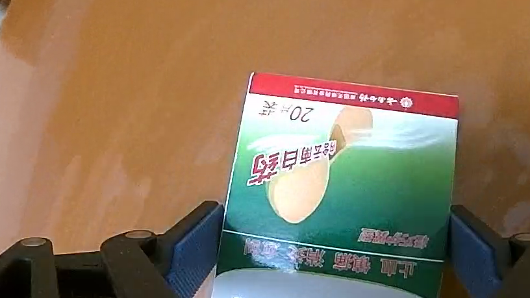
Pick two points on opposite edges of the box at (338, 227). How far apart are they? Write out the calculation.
True size ≈ 5.7 cm
Opposite edges: (226, 214), (445, 241)
Apparent size = √((445 - 226)² + (241 - 214)²) = 221 px
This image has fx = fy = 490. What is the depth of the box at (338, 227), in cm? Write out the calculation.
Depth = focal length · true size / apparent size = 490 · 5.7 / 221 = 12.6 cm
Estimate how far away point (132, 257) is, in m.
0.079
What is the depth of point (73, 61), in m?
0.207
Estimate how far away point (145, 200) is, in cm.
18.4
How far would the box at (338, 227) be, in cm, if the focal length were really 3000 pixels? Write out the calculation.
Depth = focal length · true size / apparent size = 3000 · 5.7 / 221 = 77.4 cm
